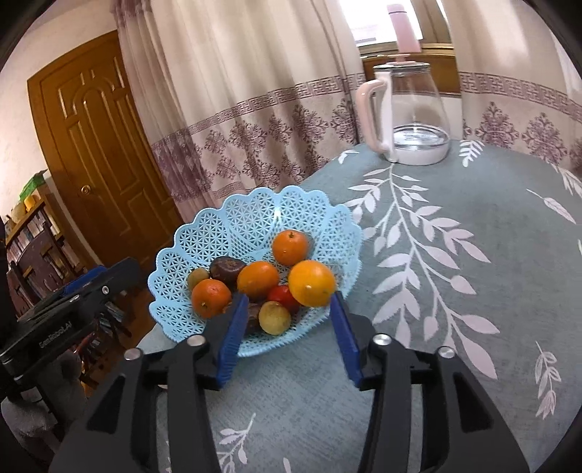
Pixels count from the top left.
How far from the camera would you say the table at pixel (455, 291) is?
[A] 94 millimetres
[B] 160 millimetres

[B] 160 millimetres

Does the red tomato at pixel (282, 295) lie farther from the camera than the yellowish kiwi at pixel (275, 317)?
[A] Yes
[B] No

[A] Yes

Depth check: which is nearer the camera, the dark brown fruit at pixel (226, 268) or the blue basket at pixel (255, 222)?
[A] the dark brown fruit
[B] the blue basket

[A] the dark brown fruit

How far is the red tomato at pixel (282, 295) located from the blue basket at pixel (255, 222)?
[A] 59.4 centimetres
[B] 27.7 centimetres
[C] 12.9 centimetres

[C] 12.9 centimetres

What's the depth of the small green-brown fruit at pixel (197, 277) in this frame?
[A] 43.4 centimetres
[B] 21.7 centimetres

[B] 21.7 centimetres

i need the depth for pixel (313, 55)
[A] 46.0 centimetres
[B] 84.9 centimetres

[A] 46.0 centimetres

